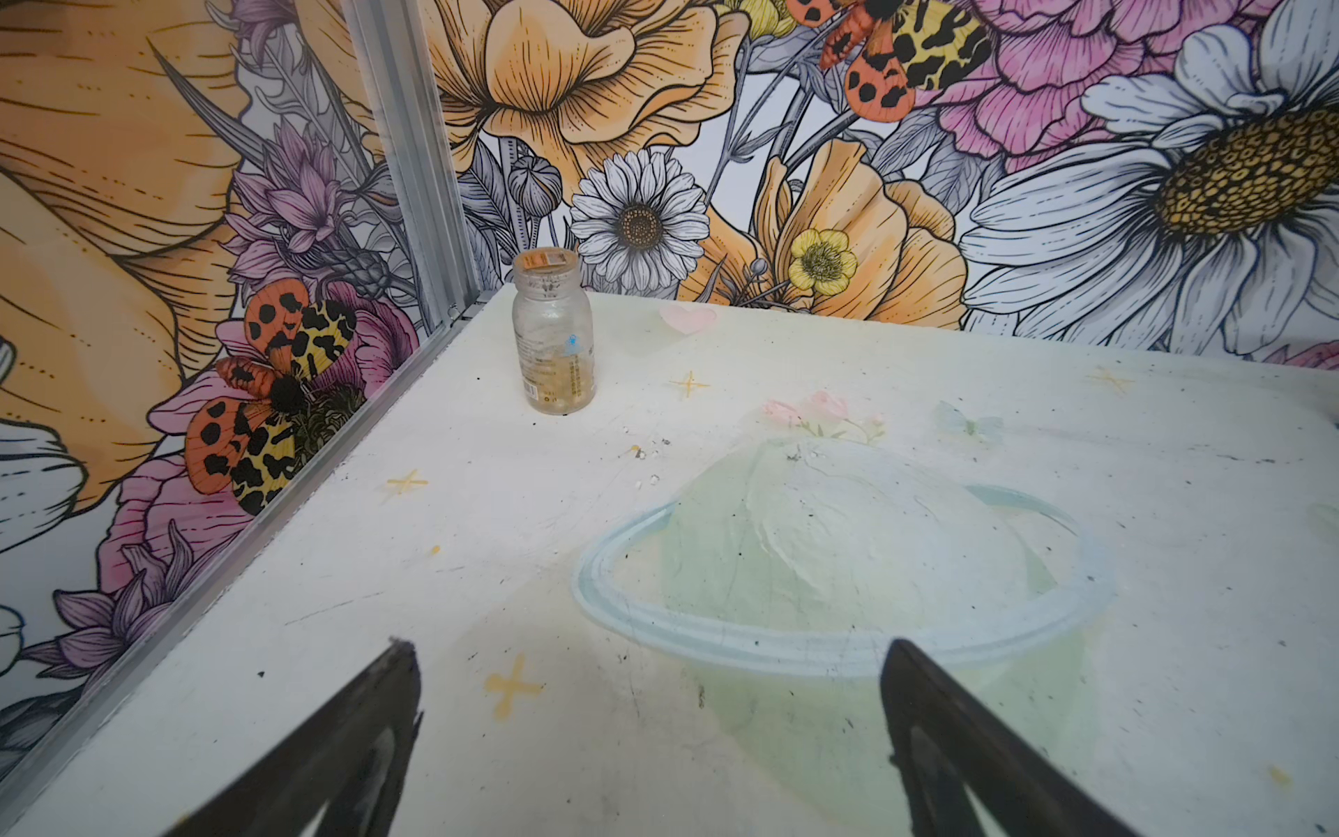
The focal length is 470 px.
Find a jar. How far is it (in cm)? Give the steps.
Pixel: (551, 309)
Endpoints: (515, 336), (592, 325)
Size in pixels = √((592 − 515)² + (336 − 325)²) = 78 px
Physical size ≈ 4.7 cm
Depth = focal length × physical size ÷ size in pixels = 470 × 4.7 ÷ 78 = 28.3 cm
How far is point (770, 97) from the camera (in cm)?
34.9
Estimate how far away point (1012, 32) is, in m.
0.306
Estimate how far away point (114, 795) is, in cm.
16.1
